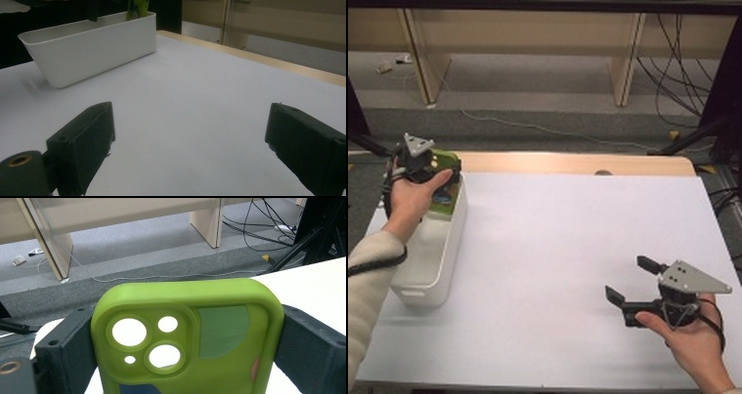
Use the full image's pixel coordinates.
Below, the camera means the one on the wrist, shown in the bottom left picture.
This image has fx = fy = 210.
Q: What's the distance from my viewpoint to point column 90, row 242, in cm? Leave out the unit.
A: 203.8
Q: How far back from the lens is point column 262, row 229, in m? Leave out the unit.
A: 1.918
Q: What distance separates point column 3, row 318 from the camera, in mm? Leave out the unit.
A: 1072
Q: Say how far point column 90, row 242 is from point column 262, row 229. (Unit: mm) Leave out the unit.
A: 1605
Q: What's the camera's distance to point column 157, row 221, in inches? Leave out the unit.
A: 89.6
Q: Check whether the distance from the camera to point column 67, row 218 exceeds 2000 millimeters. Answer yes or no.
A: No.
